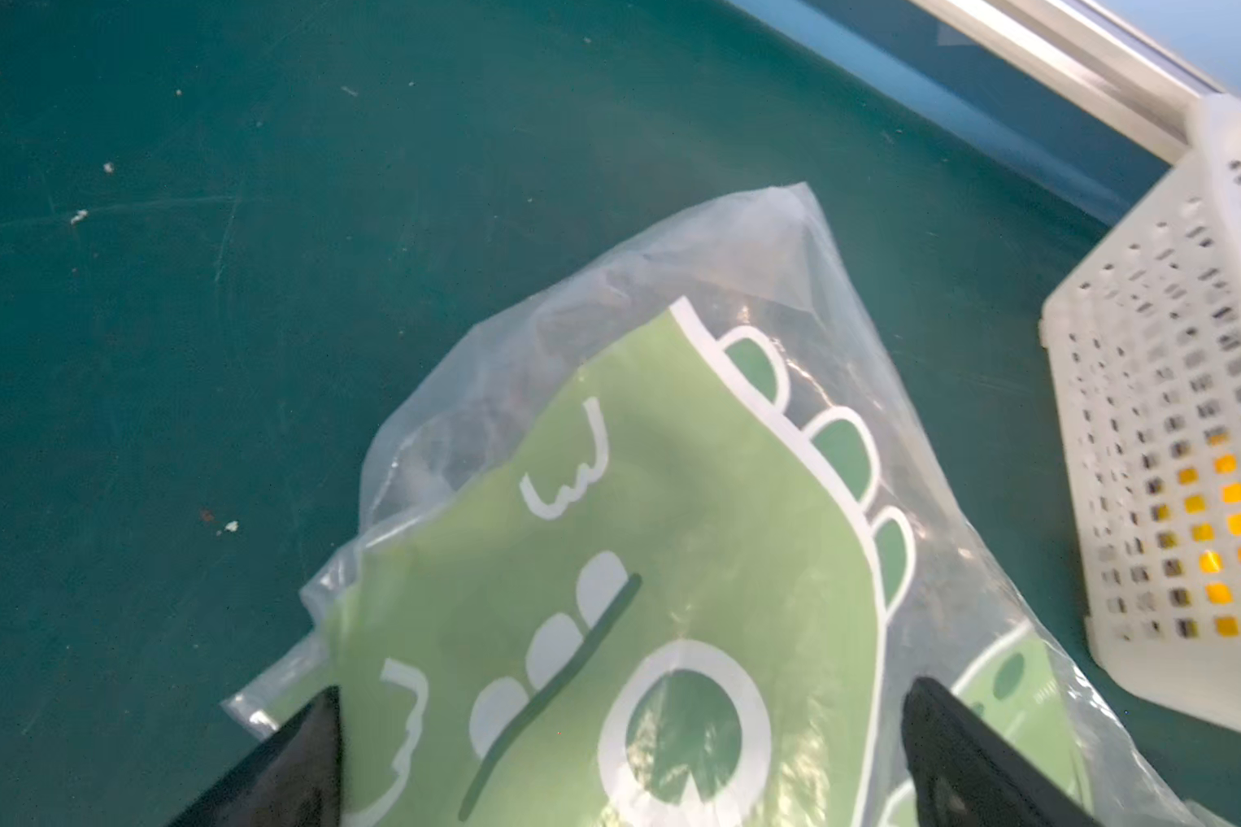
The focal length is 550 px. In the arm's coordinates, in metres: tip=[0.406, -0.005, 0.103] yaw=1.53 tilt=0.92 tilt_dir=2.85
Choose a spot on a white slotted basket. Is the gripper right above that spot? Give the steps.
White slotted basket: pixel (1233, 327)
Where the gripper would land: (559, 646)
Offset right in the image ≈ 0.235 m
Offset up in the image ≈ 0.100 m
Image right, in the arm's axes = (cos(yaw), sin(yaw)) = (cos(1.53), sin(1.53)) = (0.041, 0.999)
Image up, in the arm's axes = (-sin(yaw), cos(yaw)) = (-0.999, 0.041)
Move = offset right × image right + offset up × image up = 0.235 × (0.041, 0.999) + 0.100 × (-0.999, 0.041) = (-0.090, 0.239) m
Target = tip + move = (0.406, -0.005) + (-0.090, 0.239) = (0.316, 0.234) m
Distance to move = √((-0.090)² + 0.239²) = 0.255 m
Lined up (within 0.02 m)? 0.255 ≥ 0.02, so no
